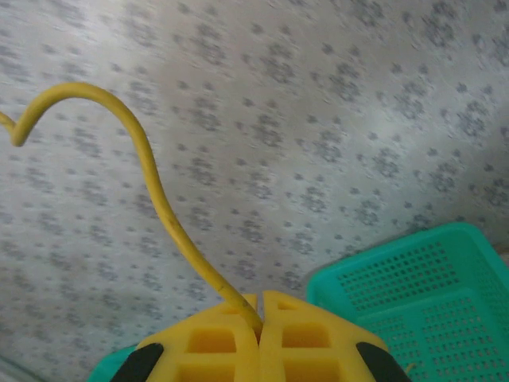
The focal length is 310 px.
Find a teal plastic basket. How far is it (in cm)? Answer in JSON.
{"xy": [428, 290], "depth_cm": 48.1}
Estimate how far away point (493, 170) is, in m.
0.431
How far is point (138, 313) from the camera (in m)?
0.638
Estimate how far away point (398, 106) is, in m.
0.396
